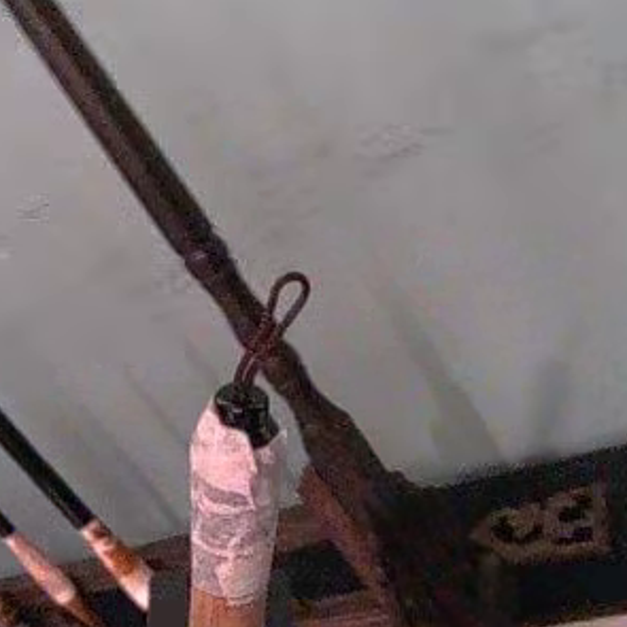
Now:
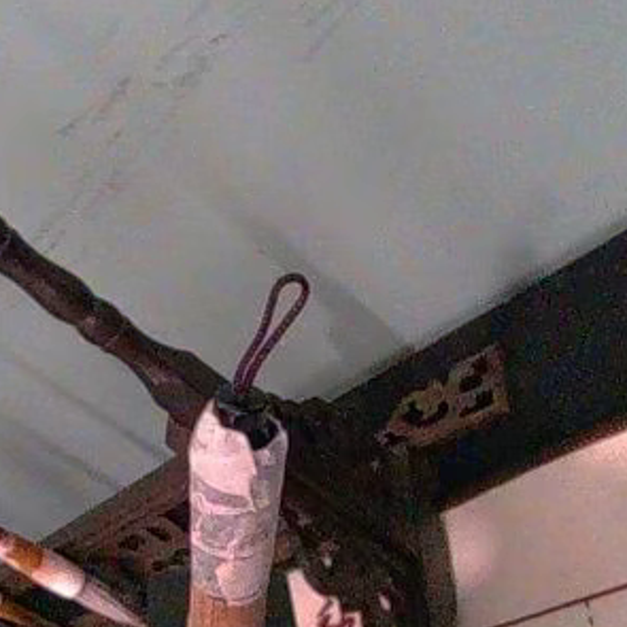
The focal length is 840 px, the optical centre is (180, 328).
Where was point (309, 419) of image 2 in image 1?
[418, 504]
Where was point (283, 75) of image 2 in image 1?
[478, 180]
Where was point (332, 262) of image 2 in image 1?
[460, 361]
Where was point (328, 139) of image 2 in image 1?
[499, 249]
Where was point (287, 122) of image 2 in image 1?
[467, 223]
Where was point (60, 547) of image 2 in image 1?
[152, 560]
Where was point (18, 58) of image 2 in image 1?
[236, 99]
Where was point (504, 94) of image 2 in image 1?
out of view
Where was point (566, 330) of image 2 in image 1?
out of view
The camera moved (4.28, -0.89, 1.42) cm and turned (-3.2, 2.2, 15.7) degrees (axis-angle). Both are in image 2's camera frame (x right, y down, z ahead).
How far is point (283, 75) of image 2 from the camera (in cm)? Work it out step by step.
Match in image 1: (478, 180)
Lens distortion: small
With the camera's turn undone = (478, 180) rotated by (3.2, -2.2, -15.7) degrees = (389, 62)
Parallax in x = 389 - 283 = 106 px
Pixels from centre = 389 - 180 = 209 px
Depth = (focal length * move right - pixels from centre * move ahead) / parallax = (840 * 4.28 - 209 * 1.42) / 106 = (3595.2 - 296.78) / 106 = 3298.42 / 106 = 31.1 cm
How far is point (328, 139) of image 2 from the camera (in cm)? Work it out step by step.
Match in image 1: (499, 249)
Lens distortion: small
With the camera's turn undone = (499, 249) rotated by (3.2, -2.2, -15.7) degrees = (427, 124)
Parallax in x = 427 - 328 = 99 px
Pixels from centre = 427 - 180 = 247 px
Depth = (focal length * move right - pixels from centre * move ahead) / parallax = (840 * 4.28 - 247 * 1.42) / 99 = (3595.2 - 350.74) / 99 = 3244.46 / 99 = 32.8 cm
